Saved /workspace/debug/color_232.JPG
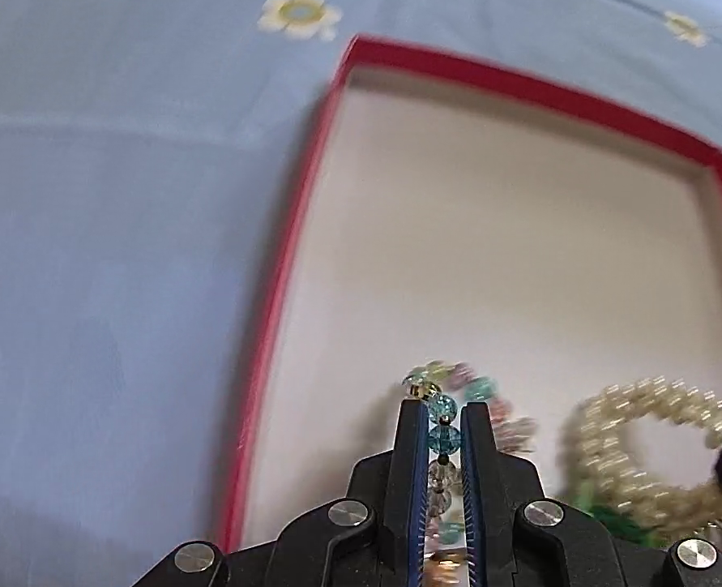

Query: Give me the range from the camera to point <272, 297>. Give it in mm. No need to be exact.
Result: 151
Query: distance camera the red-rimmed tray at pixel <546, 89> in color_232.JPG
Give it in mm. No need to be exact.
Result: 220
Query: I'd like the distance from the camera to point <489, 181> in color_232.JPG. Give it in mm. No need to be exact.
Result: 213
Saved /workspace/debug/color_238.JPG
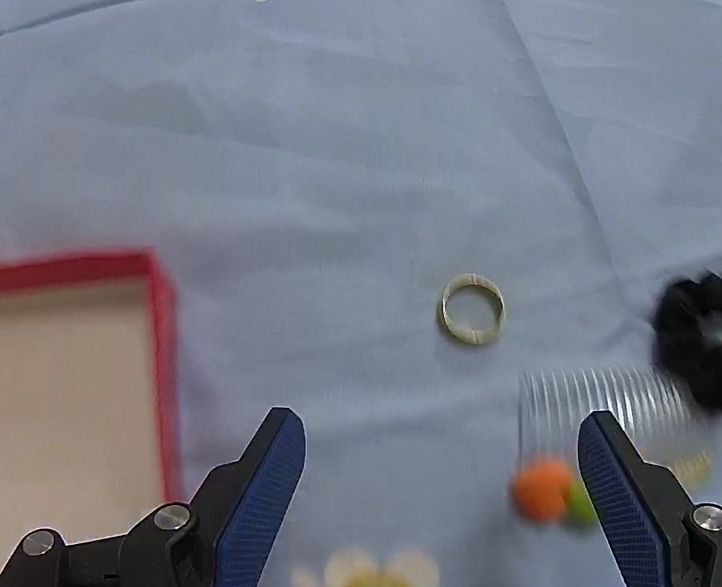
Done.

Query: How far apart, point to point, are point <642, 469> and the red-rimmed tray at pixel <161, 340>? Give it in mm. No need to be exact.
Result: 132
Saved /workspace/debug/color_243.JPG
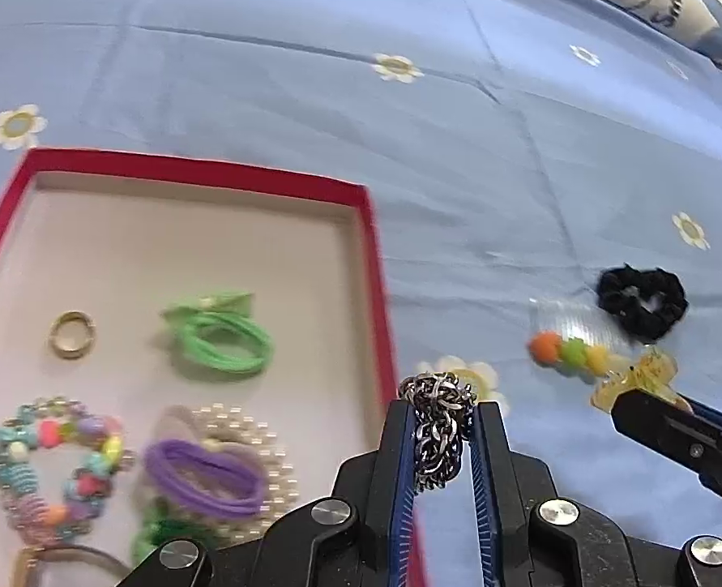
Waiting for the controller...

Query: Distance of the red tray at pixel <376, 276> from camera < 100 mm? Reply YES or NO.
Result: NO
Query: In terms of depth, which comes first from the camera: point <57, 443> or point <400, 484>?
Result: point <400, 484>
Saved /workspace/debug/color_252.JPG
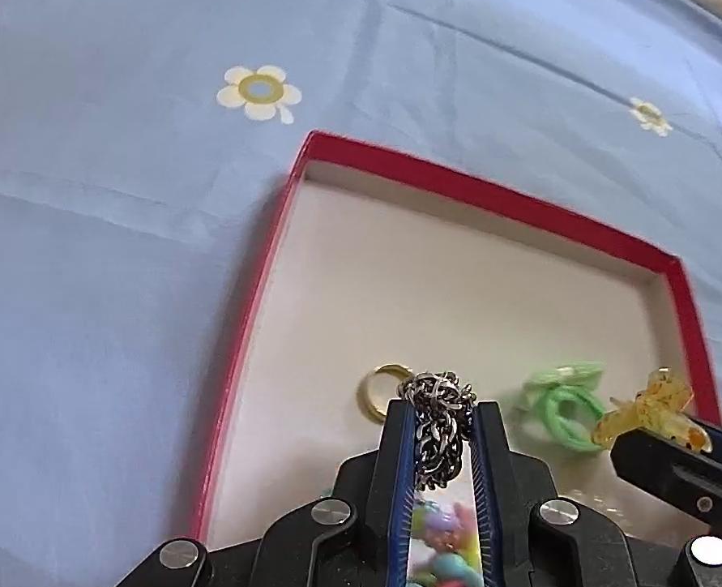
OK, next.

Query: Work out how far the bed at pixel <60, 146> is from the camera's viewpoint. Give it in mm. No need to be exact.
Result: 207
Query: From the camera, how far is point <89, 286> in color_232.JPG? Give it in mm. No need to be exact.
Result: 170
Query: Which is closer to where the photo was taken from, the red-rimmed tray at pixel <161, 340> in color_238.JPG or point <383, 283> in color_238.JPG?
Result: red-rimmed tray at pixel <161, 340> in color_238.JPG
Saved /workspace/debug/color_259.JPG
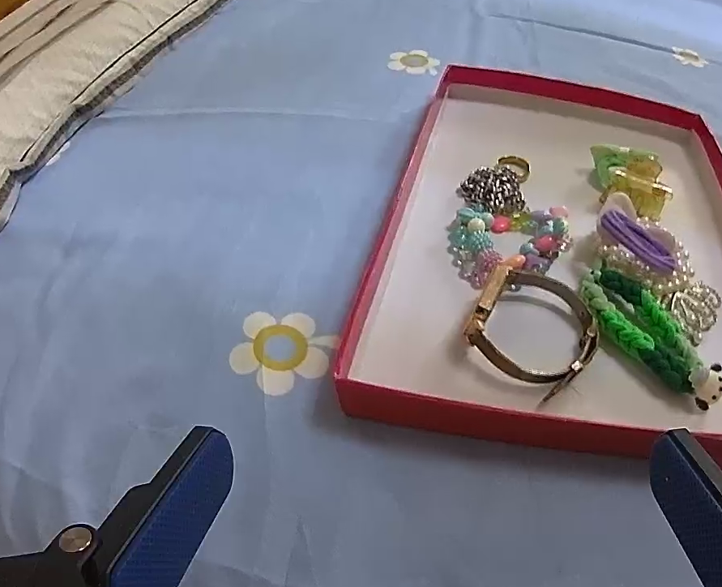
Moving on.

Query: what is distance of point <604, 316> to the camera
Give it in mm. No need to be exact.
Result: 216
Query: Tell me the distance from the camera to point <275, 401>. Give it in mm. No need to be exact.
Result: 212
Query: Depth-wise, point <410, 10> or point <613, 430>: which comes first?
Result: point <613, 430>
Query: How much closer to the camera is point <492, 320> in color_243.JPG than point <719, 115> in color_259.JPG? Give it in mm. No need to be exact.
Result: 60
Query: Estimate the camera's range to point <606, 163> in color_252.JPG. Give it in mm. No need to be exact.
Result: 306
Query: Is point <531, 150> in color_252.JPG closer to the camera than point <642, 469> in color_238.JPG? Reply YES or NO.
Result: NO
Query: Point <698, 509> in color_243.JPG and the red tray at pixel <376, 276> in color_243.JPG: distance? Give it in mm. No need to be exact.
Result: 253
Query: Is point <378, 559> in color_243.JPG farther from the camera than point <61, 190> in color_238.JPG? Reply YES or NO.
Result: NO
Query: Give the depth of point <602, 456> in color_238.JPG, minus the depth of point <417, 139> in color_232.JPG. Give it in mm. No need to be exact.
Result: -121
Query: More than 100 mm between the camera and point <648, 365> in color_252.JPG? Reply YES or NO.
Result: YES
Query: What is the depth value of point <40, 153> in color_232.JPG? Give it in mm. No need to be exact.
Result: 194
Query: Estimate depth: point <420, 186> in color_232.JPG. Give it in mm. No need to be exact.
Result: 207
